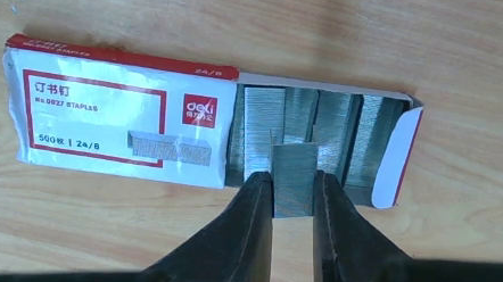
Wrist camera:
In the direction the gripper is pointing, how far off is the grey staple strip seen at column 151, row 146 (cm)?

Roughly 1.1 centimetres

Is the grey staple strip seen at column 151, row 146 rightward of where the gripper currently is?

No

